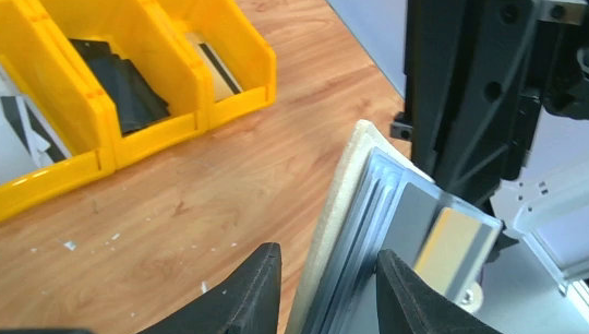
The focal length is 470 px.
Check if the spot at [529, 124] is closer to camera than the spot at [219, 202].
(1) Yes
(2) No
-> (1)
How far away from the viewer does the spot at [500, 198] sit?
(1) 29.3 centimetres
(2) 14.8 centimetres
(3) 114.3 centimetres
(4) 57.8 centimetres
-> (4)
How far does the camera sit from the spot at [360, 277]?
(1) 10.0 centimetres
(2) 21.5 centimetres
(3) 14.7 centimetres
(4) 6.8 centimetres
-> (3)
For the log: distance between the spot at [34, 273] and the spot at [572, 141]?
(1) 82.3 centimetres
(2) 30.0 centimetres
(3) 49.7 centimetres
-> (1)
